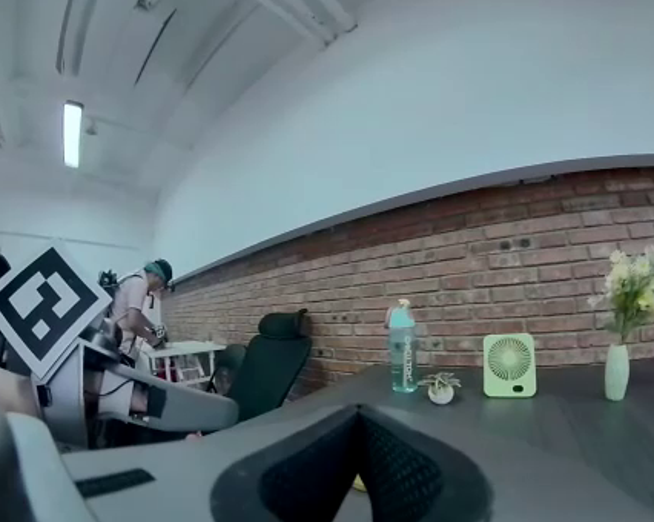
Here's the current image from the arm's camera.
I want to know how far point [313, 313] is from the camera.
1207 mm
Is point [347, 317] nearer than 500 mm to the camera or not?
no
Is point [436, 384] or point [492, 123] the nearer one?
point [436, 384]
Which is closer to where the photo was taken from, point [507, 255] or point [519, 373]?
point [519, 373]
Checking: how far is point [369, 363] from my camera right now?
954 mm
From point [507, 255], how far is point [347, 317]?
730 mm
